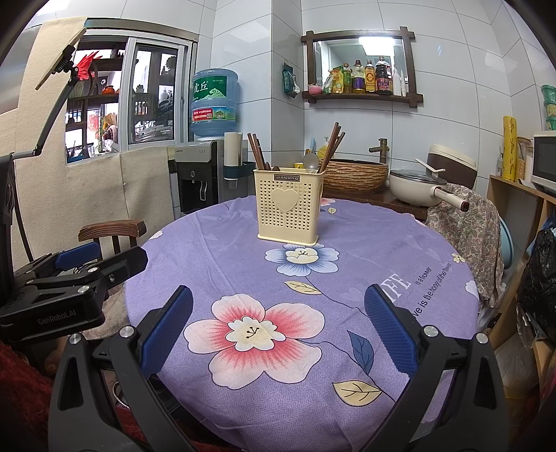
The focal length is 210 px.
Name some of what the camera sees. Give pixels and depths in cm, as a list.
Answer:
- metal spoon (310,161): 44.9 cm
- wooden chair (111,231): 52.7 cm
- purple flowered tablecloth (365,243): 44.3 cm

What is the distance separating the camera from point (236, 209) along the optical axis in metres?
0.665

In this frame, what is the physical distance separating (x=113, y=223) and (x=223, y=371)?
0.609 metres

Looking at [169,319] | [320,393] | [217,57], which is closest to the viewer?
[169,319]

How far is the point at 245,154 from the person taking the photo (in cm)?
116.5

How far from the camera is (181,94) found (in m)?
1.044

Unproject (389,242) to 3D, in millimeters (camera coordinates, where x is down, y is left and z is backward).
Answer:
(42, -250, -433)

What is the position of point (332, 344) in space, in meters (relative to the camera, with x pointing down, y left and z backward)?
(0.135, -0.061, -0.206)

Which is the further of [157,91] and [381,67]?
[157,91]

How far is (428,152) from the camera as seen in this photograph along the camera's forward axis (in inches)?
38.62

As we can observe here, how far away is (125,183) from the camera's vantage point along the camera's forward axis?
87.8cm

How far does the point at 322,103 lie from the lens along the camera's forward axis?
1.235m

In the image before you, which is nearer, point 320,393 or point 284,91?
point 320,393

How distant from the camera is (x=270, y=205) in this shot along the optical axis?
1.476ft

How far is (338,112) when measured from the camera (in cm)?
119.8

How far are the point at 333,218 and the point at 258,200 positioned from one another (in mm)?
258

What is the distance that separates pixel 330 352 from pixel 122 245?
1.133 metres

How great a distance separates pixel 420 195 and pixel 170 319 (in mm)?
895
